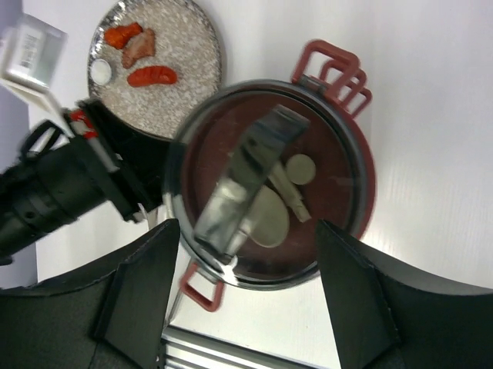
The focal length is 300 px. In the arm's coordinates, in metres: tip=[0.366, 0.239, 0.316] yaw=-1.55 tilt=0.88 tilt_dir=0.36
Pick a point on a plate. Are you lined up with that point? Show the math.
Plate: pixel (189, 38)
Going straight down, the gripper lands at: (284, 210)
Offset right in the image ≈ -0.214 m
Offset up in the image ≈ 0.238 m
Image right, in the arm's axes = (cos(yaw), sin(yaw)) = (cos(-1.55), sin(-1.55)) = (0.021, -1.000)
Image up, in the arm's axes = (-sin(yaw), cos(yaw)) = (1.000, 0.021)
Move = offset right × image right + offset up × image up = -0.214 × (0.021, -1.000) + 0.238 × (1.000, 0.021) = (0.234, 0.219) m
Goal = tip + move = (0.366, 0.239) + (0.234, 0.219) = (0.600, 0.458) m
Distance to move = √(0.234² + 0.219²) = 0.320 m
Lined up (within 0.02 m)? 0.320 ≥ 0.02, so no
